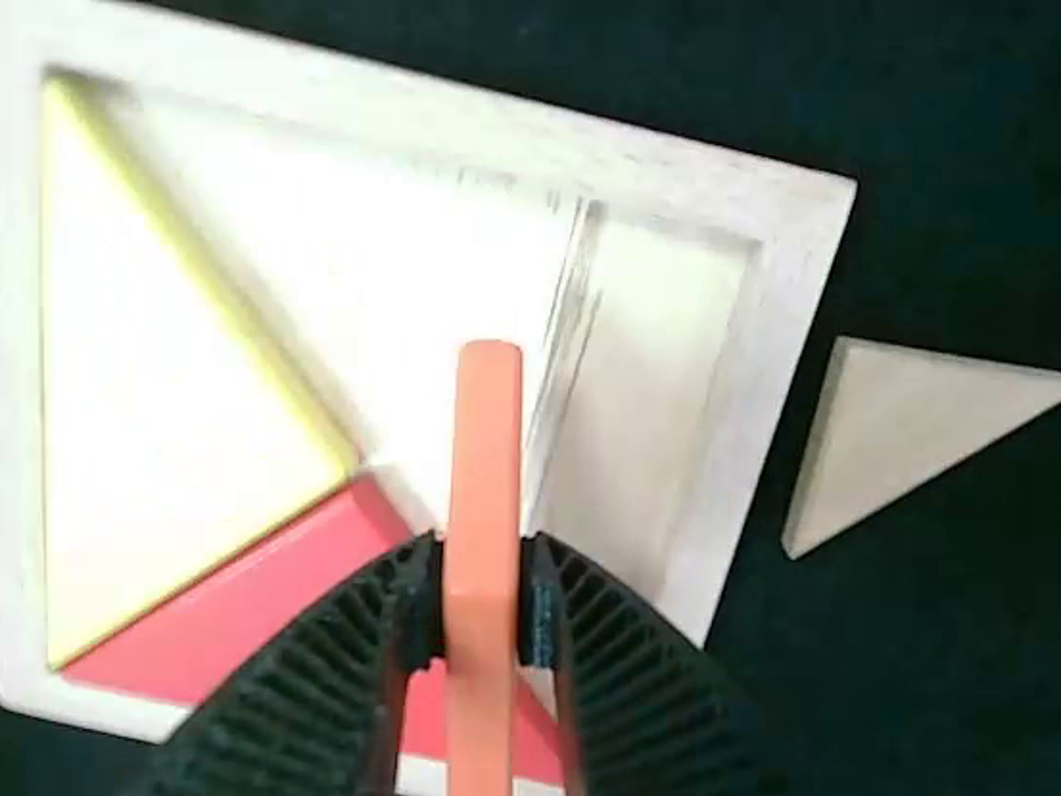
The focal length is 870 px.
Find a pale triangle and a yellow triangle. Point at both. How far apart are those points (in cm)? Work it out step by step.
Pale triangle: pixel (902, 413), depth ≈ 12.6 cm
Yellow triangle: pixel (187, 436), depth ≈ 13.9 cm
Difference across the image ≈ 10.8 cm
Depth difference = 13.9 − 12.6 = 1.3 cm
Straight-line distance = √(difference across the image² + depth difference²) = √(10.8² + 1.3²) = 10.9 cm
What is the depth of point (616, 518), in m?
0.141
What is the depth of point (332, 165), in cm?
12.5
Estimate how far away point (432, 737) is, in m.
0.153
